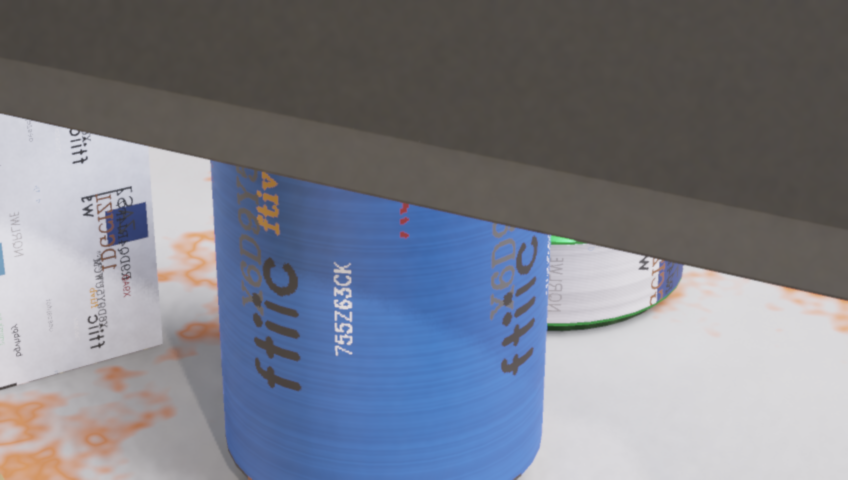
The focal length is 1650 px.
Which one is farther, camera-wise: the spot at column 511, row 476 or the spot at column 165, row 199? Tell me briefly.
Looks like the spot at column 165, row 199.

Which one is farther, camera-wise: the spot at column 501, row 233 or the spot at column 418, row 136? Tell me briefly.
Looks like the spot at column 501, row 233.

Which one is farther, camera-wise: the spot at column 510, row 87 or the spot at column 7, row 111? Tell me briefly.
Looks like the spot at column 7, row 111.

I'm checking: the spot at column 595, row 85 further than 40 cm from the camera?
no

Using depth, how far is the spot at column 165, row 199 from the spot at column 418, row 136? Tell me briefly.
Looks like 31.8 cm.

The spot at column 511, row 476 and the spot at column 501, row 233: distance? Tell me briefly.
Around 6.8 cm.

